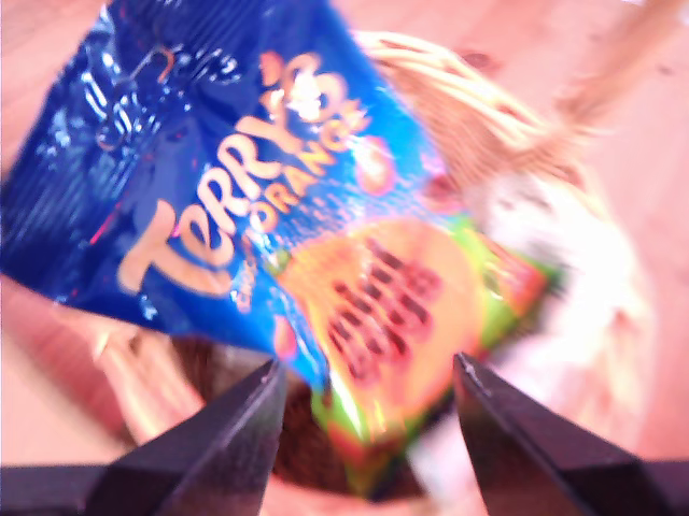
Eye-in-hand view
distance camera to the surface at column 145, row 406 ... 14.2 cm
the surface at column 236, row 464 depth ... 9.6 cm
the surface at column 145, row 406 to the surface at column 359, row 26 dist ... 36.5 cm
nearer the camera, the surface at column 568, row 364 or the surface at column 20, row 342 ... The surface at column 568, row 364
